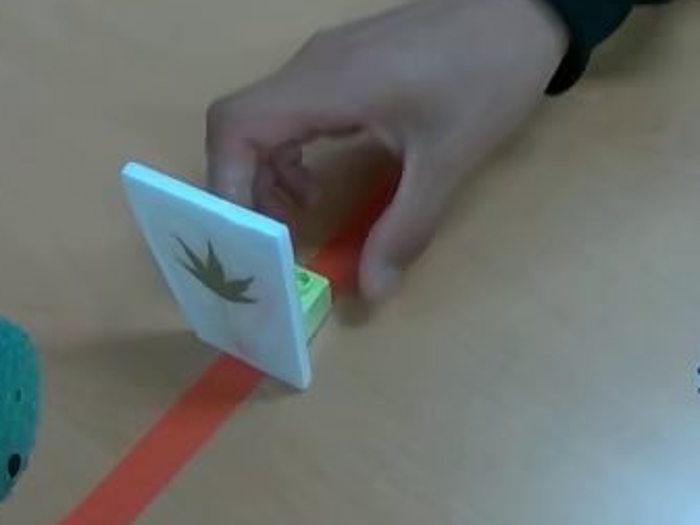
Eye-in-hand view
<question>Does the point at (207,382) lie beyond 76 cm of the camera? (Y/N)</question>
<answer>N</answer>
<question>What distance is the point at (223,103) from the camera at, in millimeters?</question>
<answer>308</answer>
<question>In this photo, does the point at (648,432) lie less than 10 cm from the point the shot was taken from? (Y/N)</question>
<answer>N</answer>
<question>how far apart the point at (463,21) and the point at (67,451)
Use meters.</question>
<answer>0.219</answer>
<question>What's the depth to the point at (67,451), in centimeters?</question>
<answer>31.4</answer>
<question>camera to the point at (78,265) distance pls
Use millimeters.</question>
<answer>359</answer>
